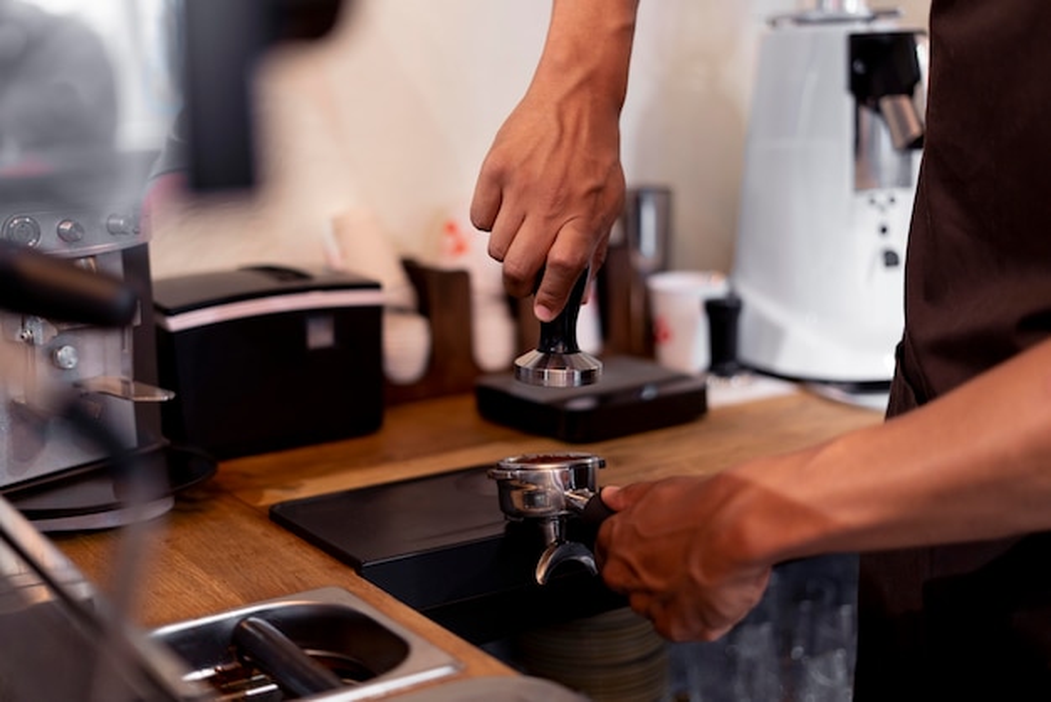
Tell me the distance between the camera and the coffee tamper at pixel 559,350.
=> 146 cm
